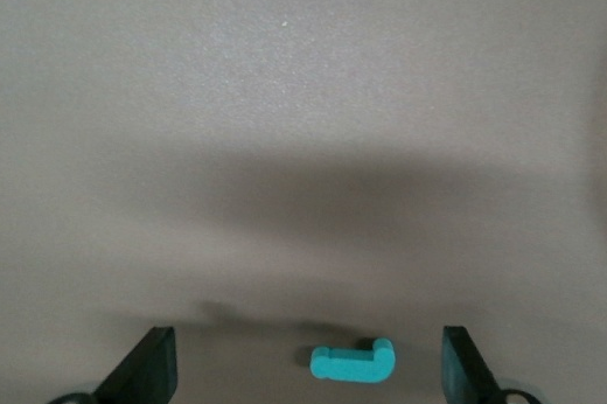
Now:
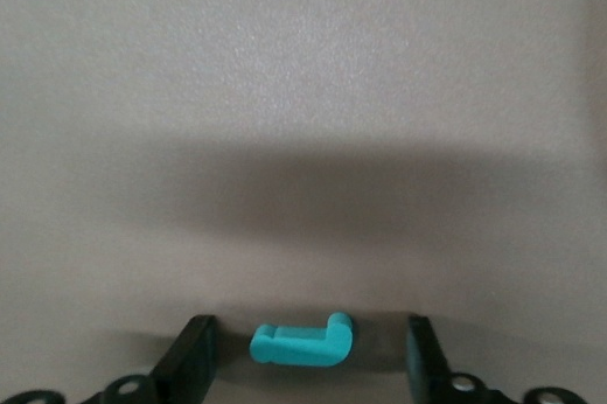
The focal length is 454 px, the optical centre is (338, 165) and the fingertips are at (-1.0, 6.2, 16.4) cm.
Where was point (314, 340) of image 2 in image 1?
[363, 361]
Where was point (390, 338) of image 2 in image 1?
[421, 346]
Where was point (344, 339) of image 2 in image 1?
[389, 359]
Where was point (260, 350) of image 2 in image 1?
[318, 368]
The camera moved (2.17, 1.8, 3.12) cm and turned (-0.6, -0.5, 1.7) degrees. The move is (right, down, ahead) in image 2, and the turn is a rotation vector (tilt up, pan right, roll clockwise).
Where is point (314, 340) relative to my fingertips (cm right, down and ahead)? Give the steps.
Match in image 1: (363, 361)
Lens distortion: small
Without the rotation = (363, 361) rotated by (0.6, 0.5, -1.7) degrees = (373, 355)
Disparity in x = 373 - 314 = 59 px
Pixels from centre = 373 - 338 = 35 px
Depth = (focal length · move right - pixels from centre · move ahead) / disparity = (454 · 2.17 - 35 · 3.12) / 59 = (985.18 - 109.2) / 59 = 875.98 / 59 = 14.8 cm
Right of the camera = (x - centre x) · depth / focal length = (314 - 338) · 14.8 / 454 = -0.8 cm
Down from the camera = (y - centre y) · depth / focal length = (340 - 165) · 14.8 / 454 = 5.7 cm
Offset = (right, down, depth) - fingertips = (-0.8, 5.7, 14.8) - (-1.0, 6.2, 16.4) = (0.2, -0.5, -1.6) cm
Between the fingers? yes
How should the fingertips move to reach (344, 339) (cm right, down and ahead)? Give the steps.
Match in image 1: (389, 359)
Lens distortion: small
Without the rotation = (389, 359) rotated by (0.6, 0.5, -1.7) degrees = (398, 352)
Disparity in x = 398 - 344 = 54 px
Pixels from centre = 398 - 338 = 60 px
Depth = (focal length · move right - pixels from centre · move ahead) / disparity = (454 · 2.17 - 60 · 3.12) / 54 = (985.18 - 187.2) / 54 = 797.98 / 54 = 14.8 cm
Right of the camera = (x - centre x) · depth / focal length = (344 - 338) · 14.8 / 454 = 0.2 cm
Down from the camera = (y - centre y) · depth / focal length = (339 - 165) · 14.8 / 454 = 5.7 cm
Offset = (right, down, depth) - fingertips = (0.2, 5.7, 14.8) - (-1.0, 6.2, 16.4) = (1.2, -0.5, -1.6) cm
Between the fingers? yes
